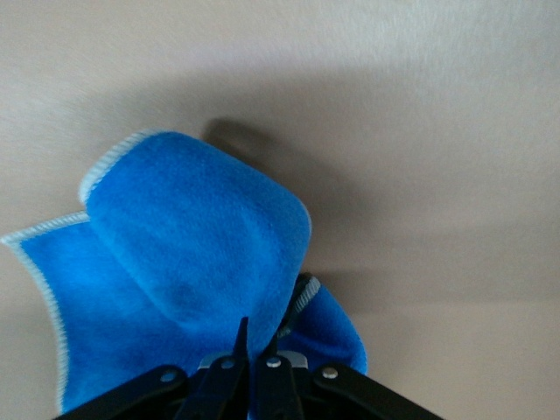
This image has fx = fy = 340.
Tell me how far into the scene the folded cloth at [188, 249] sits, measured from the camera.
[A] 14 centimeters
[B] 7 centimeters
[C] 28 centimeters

[A]

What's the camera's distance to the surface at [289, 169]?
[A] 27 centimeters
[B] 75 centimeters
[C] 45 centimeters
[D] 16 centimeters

[D]

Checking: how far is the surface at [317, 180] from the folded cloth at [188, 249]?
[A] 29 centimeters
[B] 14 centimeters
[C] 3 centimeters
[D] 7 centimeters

[D]

